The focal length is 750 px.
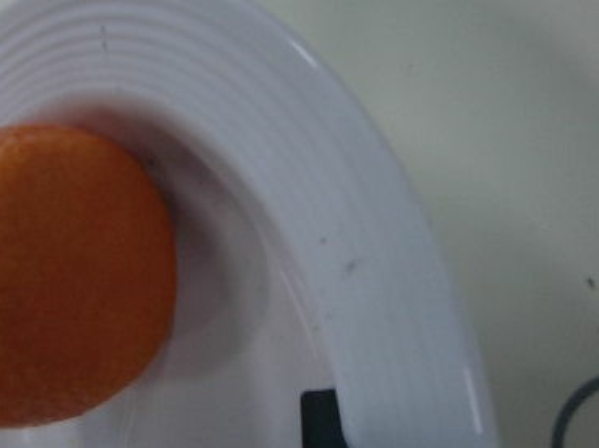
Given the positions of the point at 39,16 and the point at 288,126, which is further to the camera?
the point at 39,16

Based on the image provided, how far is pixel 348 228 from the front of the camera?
4.81 inches

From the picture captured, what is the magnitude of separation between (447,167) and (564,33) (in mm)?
38

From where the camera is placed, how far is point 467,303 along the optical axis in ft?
0.54

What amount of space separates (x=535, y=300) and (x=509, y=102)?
0.138 feet

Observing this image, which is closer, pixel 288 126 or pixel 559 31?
pixel 288 126

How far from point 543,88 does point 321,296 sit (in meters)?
0.07

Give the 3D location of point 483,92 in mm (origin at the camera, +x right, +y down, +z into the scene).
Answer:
(41, -29, 163)

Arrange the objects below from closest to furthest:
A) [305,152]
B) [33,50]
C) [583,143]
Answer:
1. [305,152]
2. [583,143]
3. [33,50]

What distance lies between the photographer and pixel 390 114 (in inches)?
6.97

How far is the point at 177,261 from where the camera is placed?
189mm

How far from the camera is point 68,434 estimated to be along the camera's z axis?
8.66 inches

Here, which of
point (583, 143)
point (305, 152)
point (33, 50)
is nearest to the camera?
point (305, 152)

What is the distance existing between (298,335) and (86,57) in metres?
0.08

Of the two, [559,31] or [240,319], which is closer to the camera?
[559,31]

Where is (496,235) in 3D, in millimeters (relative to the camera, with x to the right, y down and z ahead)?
(42, 2, 161)

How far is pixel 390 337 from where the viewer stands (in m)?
0.12

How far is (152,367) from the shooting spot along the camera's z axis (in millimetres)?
199

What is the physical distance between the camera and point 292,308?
0.557ft

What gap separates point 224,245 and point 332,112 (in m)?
0.07

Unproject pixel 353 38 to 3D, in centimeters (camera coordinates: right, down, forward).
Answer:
(1.4, -4.6, 18.4)

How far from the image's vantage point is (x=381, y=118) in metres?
0.18

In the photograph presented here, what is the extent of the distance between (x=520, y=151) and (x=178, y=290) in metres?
0.09
